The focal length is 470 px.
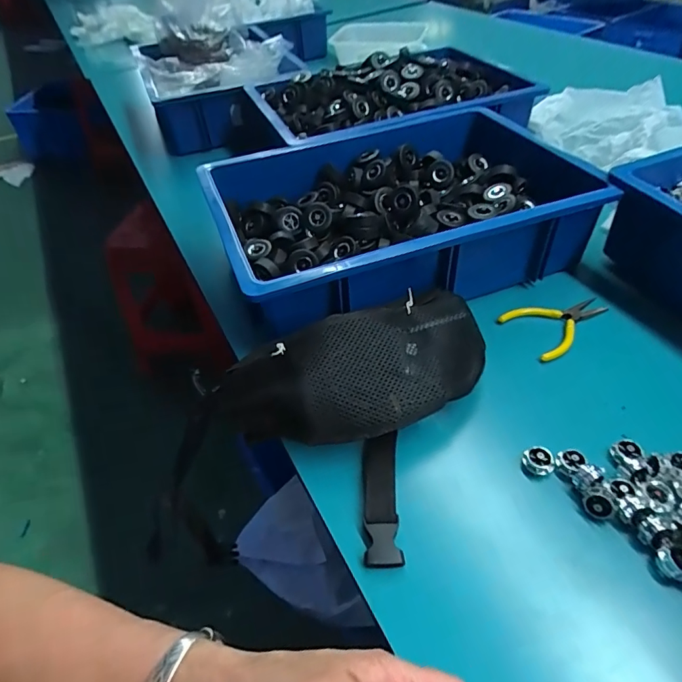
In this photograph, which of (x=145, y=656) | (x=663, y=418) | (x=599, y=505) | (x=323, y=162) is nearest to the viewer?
(x=145, y=656)

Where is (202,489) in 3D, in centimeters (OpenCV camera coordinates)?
(-35.1, 37.8, 120.9)

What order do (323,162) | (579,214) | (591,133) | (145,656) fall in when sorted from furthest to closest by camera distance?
(591,133) > (323,162) > (579,214) > (145,656)

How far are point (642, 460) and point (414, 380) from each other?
199mm

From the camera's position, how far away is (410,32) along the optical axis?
134.9 centimetres

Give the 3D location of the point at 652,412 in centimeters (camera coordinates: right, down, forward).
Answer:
(32.8, 7.5, 50.1)

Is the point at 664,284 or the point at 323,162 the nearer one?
the point at 664,284

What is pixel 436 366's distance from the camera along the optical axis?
0.442 metres

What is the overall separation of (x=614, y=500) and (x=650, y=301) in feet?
0.972

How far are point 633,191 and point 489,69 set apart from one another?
46.1 centimetres

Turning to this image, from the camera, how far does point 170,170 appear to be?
41.12 inches

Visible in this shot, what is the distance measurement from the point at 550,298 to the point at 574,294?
0.029m

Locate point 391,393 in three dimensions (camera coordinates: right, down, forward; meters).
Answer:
(0.044, 0.045, 0.414)

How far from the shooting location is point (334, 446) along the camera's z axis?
1.414 ft

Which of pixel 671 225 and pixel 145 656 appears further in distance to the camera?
pixel 671 225

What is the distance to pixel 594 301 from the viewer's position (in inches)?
22.16

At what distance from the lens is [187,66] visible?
102.4cm

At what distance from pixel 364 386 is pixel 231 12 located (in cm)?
108.9

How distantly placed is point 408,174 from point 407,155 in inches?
1.01

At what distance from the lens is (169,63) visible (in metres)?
1.009

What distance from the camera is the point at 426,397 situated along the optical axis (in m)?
0.422

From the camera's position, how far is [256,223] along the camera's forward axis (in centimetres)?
65.2
